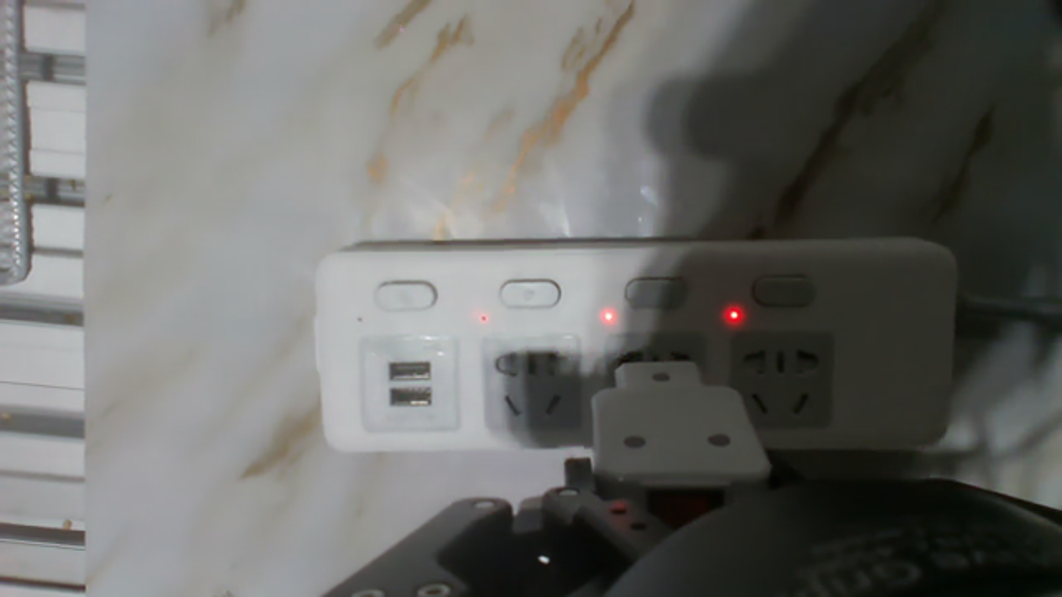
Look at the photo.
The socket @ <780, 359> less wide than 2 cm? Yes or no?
no
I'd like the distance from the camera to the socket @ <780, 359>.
252 mm
